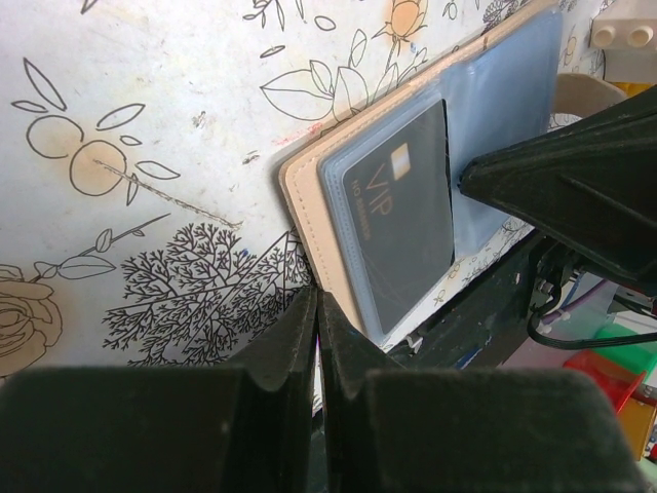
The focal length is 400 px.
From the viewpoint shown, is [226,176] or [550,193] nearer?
[226,176]

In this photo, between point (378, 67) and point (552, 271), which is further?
point (552, 271)

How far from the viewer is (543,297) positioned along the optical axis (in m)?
0.344

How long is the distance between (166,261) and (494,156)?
5.31 inches

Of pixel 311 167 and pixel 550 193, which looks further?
pixel 550 193

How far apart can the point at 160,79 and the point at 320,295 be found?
0.082 metres

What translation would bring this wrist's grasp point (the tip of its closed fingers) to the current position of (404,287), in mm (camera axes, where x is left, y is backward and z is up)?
(-38, -26, 2)

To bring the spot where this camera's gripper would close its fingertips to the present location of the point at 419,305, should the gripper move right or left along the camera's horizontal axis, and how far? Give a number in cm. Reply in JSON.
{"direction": "right", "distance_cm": 4.9}

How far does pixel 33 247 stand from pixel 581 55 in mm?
269

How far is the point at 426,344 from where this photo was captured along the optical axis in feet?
0.812

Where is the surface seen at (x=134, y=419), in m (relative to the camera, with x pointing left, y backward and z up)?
(0.015, -0.031, -0.013)

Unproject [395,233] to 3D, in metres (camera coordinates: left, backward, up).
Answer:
(-0.029, -0.155, 0.006)

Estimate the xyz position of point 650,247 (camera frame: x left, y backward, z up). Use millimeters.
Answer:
(-132, -160, 1)

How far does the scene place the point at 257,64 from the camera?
0.338 feet

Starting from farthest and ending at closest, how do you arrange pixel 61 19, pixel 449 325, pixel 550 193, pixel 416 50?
pixel 449 325, pixel 550 193, pixel 416 50, pixel 61 19

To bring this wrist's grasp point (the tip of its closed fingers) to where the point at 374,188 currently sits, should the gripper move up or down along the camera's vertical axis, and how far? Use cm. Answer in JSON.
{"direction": "up", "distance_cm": 3.9}

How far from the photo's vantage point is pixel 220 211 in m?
0.113

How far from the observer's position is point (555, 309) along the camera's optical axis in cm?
40.3

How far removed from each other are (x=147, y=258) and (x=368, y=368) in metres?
0.064

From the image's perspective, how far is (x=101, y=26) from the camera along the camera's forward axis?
0.259ft

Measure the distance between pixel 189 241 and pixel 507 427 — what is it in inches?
3.77

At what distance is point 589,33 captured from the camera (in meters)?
0.216

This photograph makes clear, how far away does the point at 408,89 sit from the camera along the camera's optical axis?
0.447 ft

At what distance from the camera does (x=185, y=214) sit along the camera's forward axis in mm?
107

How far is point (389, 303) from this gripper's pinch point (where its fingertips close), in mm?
38

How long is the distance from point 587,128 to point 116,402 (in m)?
0.179

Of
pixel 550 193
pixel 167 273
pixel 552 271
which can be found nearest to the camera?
pixel 167 273
